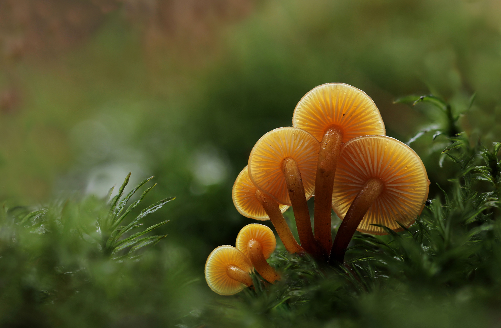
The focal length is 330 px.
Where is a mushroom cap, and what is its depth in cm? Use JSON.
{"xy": [391, 174], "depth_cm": 8.9}
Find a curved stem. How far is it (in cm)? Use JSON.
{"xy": [325, 186], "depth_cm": 8.6}
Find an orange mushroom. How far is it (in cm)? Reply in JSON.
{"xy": [332, 131], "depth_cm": 9.1}
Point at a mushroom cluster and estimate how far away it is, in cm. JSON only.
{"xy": [324, 172], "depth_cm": 8.6}
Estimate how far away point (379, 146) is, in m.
0.084
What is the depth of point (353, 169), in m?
0.094
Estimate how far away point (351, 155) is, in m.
0.090
